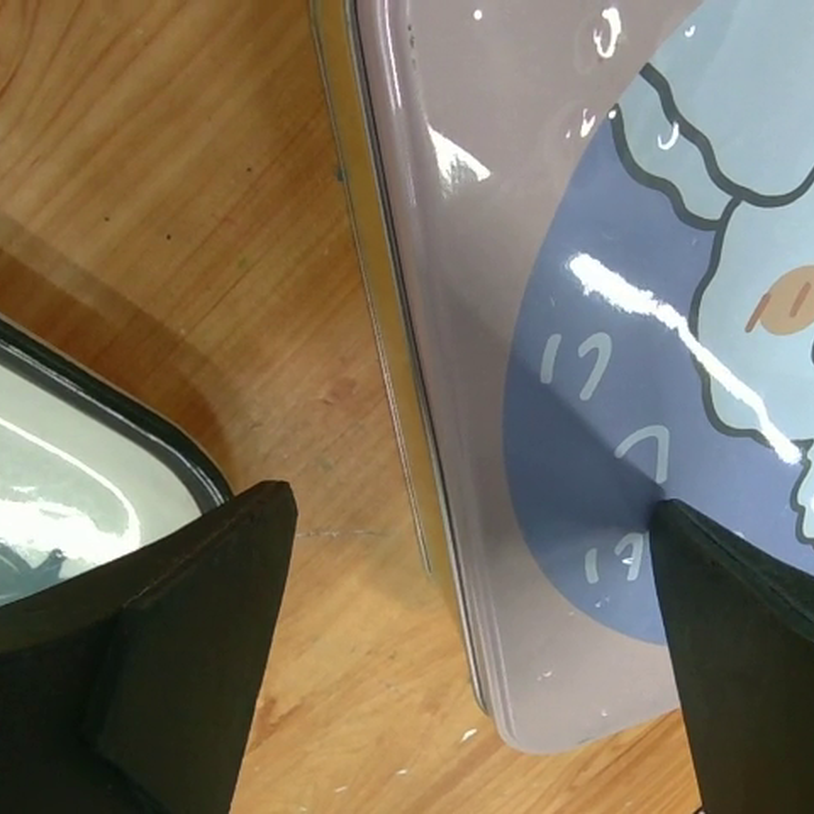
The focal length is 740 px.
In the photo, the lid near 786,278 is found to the right of the gripper.
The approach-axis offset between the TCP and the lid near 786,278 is 2.3 centimeters.
